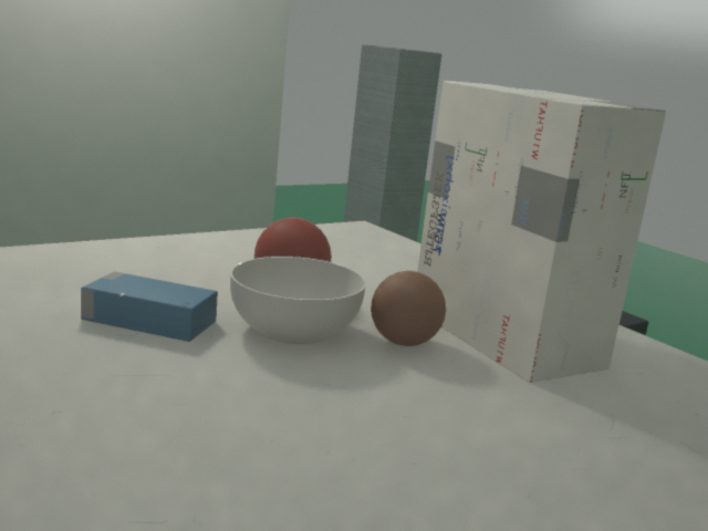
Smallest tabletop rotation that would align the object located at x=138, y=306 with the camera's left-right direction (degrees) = 14
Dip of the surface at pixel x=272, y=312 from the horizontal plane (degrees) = 81
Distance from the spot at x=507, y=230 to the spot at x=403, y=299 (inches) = 4
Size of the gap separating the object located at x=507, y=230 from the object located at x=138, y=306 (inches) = 7
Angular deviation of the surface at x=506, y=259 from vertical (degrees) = 0
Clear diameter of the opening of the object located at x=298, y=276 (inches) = 4
